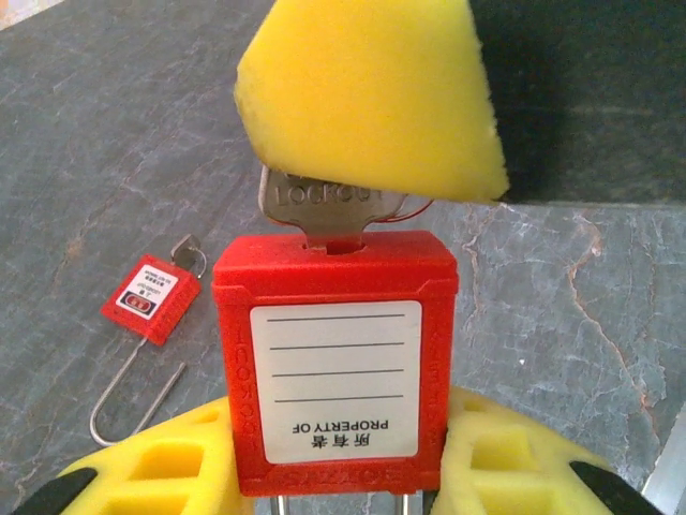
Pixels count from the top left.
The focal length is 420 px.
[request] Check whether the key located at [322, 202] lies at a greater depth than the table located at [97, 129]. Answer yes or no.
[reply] no
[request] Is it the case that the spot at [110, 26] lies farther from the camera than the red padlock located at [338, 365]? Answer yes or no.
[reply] yes
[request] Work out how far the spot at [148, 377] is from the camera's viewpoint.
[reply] Estimated at 0.247 metres.
